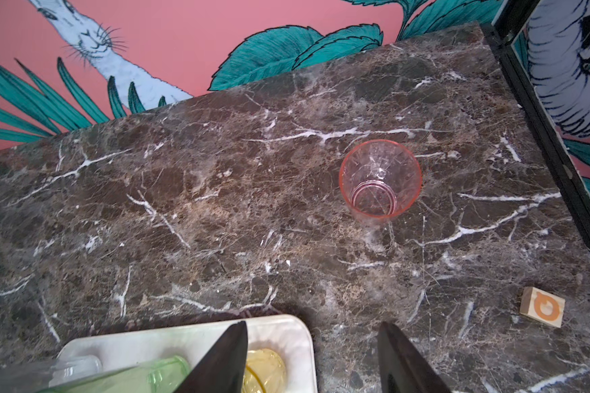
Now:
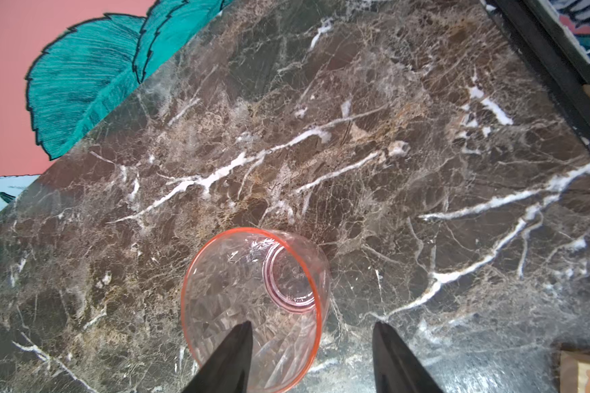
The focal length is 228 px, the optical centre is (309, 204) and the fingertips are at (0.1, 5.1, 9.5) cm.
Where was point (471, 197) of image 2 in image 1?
[490, 191]
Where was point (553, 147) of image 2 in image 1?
[539, 179]
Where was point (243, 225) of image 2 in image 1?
[342, 168]
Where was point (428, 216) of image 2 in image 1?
[462, 195]
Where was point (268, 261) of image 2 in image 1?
[354, 191]
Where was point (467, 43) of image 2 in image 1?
[504, 115]
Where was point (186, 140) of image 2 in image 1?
[318, 109]
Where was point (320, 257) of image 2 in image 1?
[392, 198]
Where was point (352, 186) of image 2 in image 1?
[420, 166]
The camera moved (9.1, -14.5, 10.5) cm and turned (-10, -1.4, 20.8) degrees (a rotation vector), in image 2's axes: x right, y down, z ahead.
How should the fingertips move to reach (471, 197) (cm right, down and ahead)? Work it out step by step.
In image 1: (490, 191)
Lens distortion: small
Without the rotation = (490, 191) rotated by (10, 1.4, -20.8) degrees = (484, 80)
Shift in y = 80 - 197 = -117 px
Pixels from centre = 80 - 204 = -124 px
Depth = (focal length * move down - pixels from centre * move ahead) / shift = (228 * (-14.5) - (-124) * 10.5) / (-117) = (-3306 - (-1302)) / (-117) = -2004 / (-117) = 17.1 cm
Right of the camera = (x - centre x) * depth / focal length = (471 - 309) * 17.1 / 228 = 12.2 cm
Down from the camera = (y - centre y) * depth / focal length = (197 - 204) * 17.1 / 228 = -0.5 cm
From the fingertips = (right, down, depth) - fingertips = (12.2, -0.5, 17.1) - (0.1, 5.1, 9.5) = (12.1, -5.6, 7.6) cm
Between the fingers? no
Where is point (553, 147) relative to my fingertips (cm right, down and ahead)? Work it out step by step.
In image 1: (539, 179)
Lens distortion: small
Without the rotation = (539, 179) rotated by (10, 1.4, -20.8) degrees = (533, 47)
Shift in y = 47 - 147 = -100 px
Pixels from centre = 47 - 204 = -157 px
Depth = (focal length * move down - pixels from centre * move ahead) / shift = (228 * (-14.5) - (-157) * 10.5) / (-100) = (-3306 - (-1648.5)) / (-100) = -1657.5 / (-100) = 16.6 cm
Right of the camera ~ 17.8 cm
Down from the camera ~ -3.9 cm
From the fingertips = (right, down, depth) - fingertips = (17.8, -3.9, 16.6) - (0.1, 5.1, 9.5) = (17.7, -9.0, 7.1) cm
Between the fingers? no
